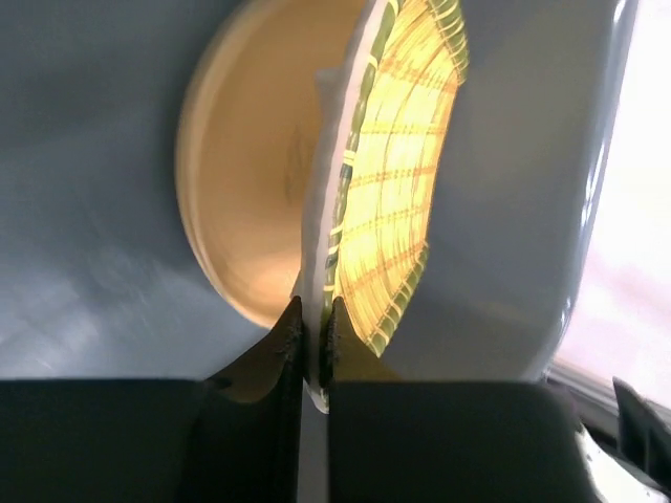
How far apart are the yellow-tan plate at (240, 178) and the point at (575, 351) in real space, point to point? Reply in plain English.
Approximately 33.8 inches.

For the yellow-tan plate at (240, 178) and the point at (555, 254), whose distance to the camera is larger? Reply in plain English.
The point at (555, 254) is further away.

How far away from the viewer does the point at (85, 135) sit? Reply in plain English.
Approximately 7.1 inches.

